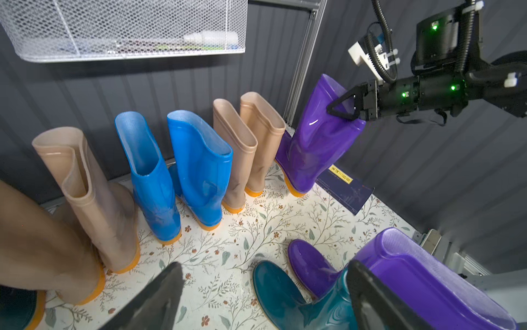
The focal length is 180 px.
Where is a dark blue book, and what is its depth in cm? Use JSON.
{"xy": [346, 189], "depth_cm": 67.1}
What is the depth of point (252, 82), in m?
0.708
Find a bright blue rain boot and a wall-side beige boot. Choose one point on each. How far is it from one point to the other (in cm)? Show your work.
Bright blue rain boot: at (154, 196), depth ≈ 30.8 cm
Wall-side beige boot: at (101, 202), depth ≈ 26.5 cm
Gap in the image plane ≈ 5.1 cm
Depth gap = 30.8 - 26.5 = 4.3 cm
Distance = √(gap in the image plane² + depth gap²) = √(5.1² + 4.3²) = 6.7 cm
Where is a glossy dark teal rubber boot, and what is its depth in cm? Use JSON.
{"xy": [291, 314], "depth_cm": 33.8}
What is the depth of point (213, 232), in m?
0.501
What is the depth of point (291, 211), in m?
0.589
